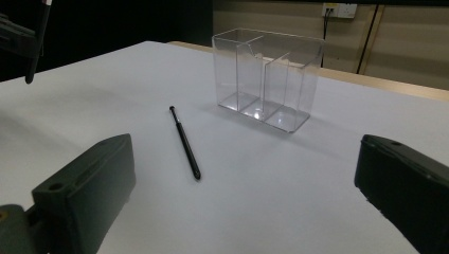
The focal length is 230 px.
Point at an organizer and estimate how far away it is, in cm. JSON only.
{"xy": [267, 61], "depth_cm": 25.7}
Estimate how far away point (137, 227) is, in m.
0.189
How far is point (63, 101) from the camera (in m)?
0.383
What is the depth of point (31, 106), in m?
0.373
